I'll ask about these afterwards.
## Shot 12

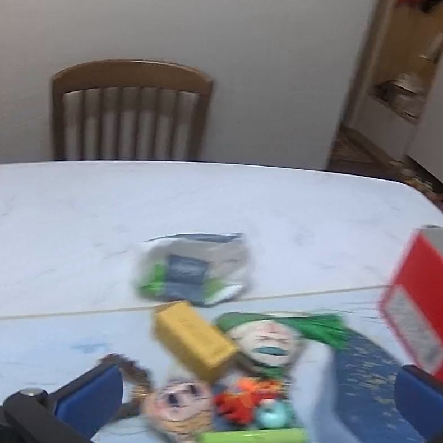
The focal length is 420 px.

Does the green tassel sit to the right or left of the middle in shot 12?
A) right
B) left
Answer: A)
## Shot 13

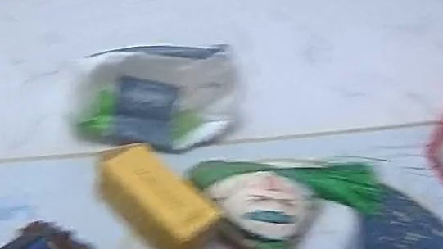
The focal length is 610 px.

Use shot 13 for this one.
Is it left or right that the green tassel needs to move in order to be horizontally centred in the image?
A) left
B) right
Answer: A)
